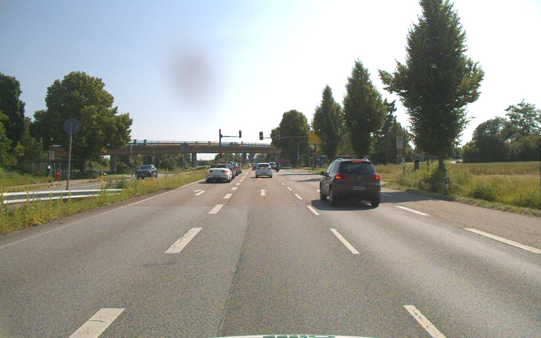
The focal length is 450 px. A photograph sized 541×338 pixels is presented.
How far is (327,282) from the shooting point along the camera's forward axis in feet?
19.6

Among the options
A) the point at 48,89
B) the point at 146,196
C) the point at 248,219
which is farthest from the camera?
the point at 48,89

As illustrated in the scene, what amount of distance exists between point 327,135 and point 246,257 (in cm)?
5771

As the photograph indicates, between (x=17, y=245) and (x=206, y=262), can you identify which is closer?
(x=206, y=262)

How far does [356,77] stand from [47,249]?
137ft

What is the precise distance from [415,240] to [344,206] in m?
7.21

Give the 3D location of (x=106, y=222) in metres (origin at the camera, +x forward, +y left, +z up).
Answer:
(11.78, 4.37, -1.39)

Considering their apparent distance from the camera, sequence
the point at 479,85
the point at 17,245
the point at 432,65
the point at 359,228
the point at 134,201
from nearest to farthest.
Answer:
the point at 17,245 → the point at 359,228 → the point at 134,201 → the point at 479,85 → the point at 432,65

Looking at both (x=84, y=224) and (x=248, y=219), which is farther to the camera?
(x=248, y=219)

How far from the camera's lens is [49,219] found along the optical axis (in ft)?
40.1

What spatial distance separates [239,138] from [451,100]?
2130 inches

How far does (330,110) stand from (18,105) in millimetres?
40615

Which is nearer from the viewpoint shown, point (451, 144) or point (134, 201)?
point (134, 201)

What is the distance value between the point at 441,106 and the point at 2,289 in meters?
24.7

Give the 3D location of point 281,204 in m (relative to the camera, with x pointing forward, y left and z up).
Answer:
(17.48, -0.27, -1.38)

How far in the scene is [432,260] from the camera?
7.37 m

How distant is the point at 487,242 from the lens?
361 inches

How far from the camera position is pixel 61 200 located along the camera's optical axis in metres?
14.2

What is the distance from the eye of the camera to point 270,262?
23.4 ft

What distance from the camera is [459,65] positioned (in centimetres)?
2594

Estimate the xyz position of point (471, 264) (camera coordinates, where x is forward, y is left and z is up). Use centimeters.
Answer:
(707, -306, -145)

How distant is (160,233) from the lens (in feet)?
32.9

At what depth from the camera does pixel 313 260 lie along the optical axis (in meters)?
7.33
